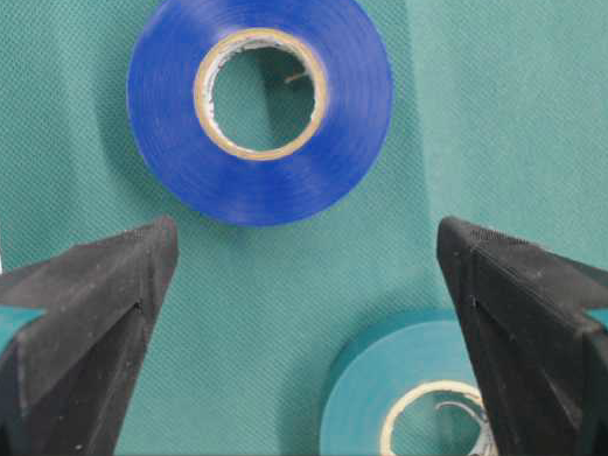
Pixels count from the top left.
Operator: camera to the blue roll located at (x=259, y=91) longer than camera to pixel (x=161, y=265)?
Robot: Yes
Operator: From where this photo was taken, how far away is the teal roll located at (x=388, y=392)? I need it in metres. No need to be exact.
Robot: Around 0.22 metres
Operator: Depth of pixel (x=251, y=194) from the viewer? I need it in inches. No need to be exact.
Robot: Around 8 inches
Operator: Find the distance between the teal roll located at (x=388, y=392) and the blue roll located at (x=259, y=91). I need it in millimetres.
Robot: Around 97 millimetres
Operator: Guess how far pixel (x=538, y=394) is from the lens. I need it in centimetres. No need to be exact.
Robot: Around 13 centimetres
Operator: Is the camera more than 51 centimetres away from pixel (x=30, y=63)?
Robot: No
